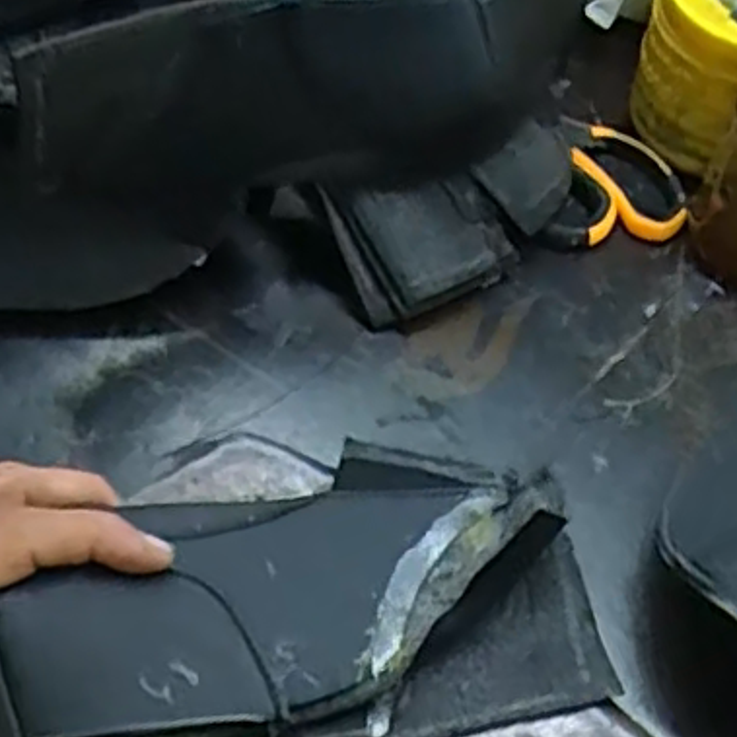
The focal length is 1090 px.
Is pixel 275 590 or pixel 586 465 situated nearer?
pixel 275 590

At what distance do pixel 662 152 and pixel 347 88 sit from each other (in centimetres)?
18.1

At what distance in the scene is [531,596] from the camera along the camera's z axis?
378 millimetres

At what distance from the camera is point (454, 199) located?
1.568 feet

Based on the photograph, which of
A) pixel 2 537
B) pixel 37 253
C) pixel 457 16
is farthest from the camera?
pixel 37 253

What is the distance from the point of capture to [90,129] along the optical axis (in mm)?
429

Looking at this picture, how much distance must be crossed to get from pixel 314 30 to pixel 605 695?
26.3 cm

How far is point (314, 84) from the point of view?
1.417ft

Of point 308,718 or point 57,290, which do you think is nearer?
point 308,718

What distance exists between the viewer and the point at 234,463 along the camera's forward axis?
418 millimetres

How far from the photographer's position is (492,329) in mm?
478

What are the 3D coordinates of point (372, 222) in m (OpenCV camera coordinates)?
(0.002, -0.063, 0.471)

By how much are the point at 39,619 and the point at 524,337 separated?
0.23m

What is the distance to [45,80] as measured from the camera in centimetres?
40.6

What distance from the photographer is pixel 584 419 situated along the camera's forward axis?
44.8 centimetres

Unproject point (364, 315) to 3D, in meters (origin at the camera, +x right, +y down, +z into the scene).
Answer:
(-0.002, -0.023, 0.480)

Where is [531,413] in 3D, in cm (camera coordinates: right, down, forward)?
(6.8, 1.9, 45.3)

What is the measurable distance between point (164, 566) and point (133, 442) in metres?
0.11

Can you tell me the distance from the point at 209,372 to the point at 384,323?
0.255 ft

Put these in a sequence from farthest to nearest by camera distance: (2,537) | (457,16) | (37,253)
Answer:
(37,253) → (457,16) → (2,537)

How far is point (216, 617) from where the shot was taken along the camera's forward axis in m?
0.36

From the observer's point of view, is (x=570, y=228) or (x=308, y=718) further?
(x=570, y=228)

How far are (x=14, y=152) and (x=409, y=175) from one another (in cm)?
16.0
